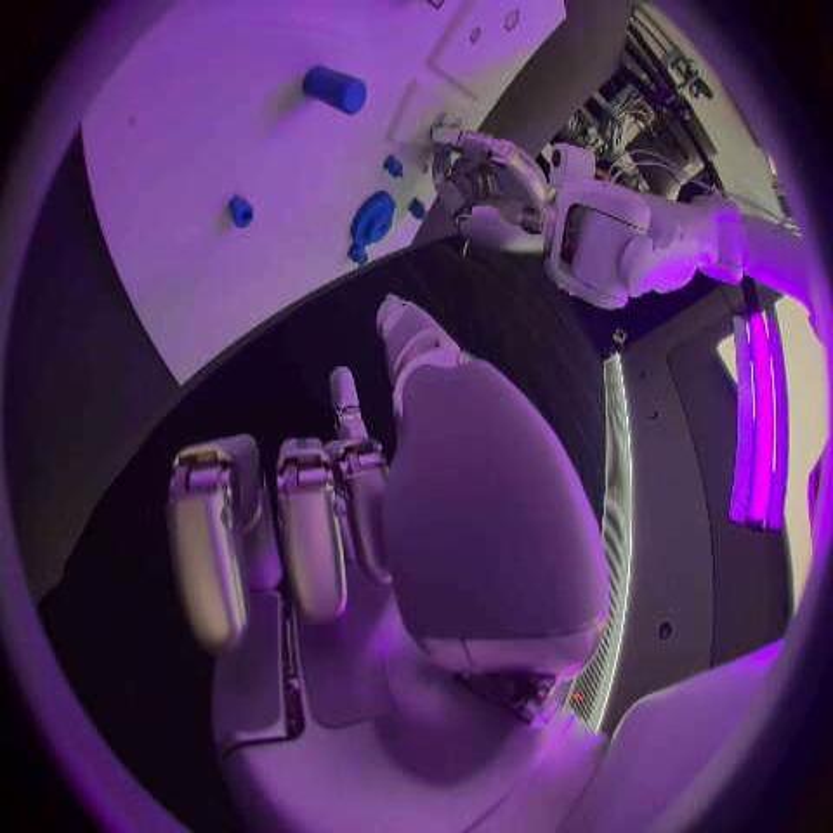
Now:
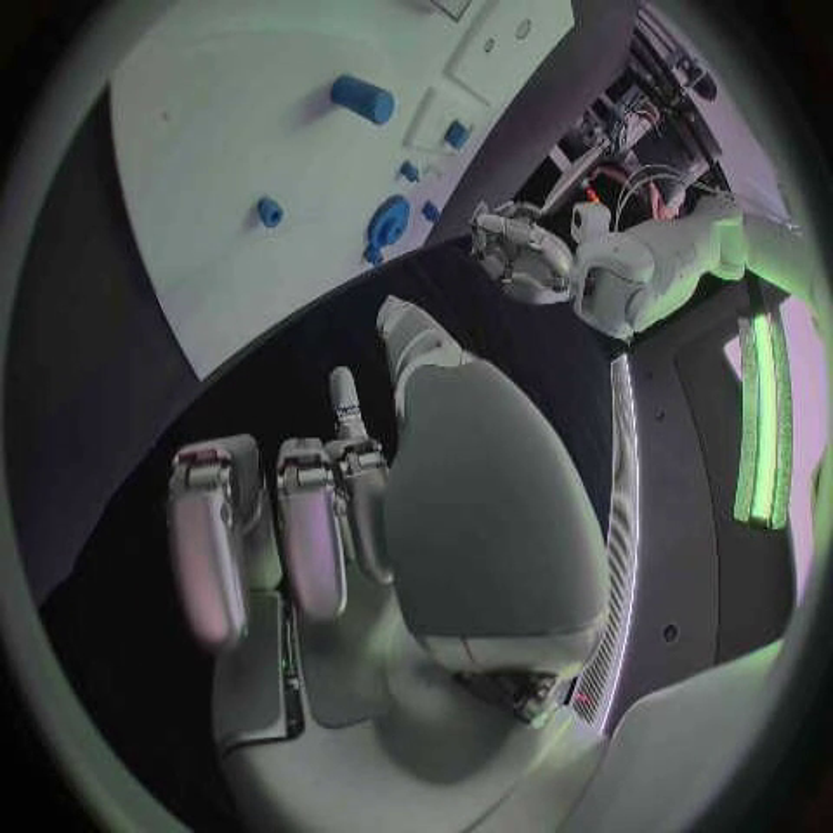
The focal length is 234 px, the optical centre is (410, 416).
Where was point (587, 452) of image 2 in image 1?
[581, 452]
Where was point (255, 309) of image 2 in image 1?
[234, 311]
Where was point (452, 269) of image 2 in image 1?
[444, 270]
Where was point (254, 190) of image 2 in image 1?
[225, 189]
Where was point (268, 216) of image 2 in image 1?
[238, 215]
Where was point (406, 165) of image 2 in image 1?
[390, 160]
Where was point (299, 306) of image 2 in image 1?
[281, 307]
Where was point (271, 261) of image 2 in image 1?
[248, 261]
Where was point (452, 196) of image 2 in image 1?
[439, 193]
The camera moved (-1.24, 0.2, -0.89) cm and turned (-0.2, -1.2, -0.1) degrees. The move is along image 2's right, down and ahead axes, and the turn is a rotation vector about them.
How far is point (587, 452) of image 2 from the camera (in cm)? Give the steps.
Same point in image 1: (581, 452)
Lens distortion: too large to triangulate
Depth ≈ 124.5 cm
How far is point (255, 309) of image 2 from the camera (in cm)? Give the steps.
Same point in image 1: (234, 311)
Lens distortion: too large to triangulate
Depth ≈ 18.6 cm
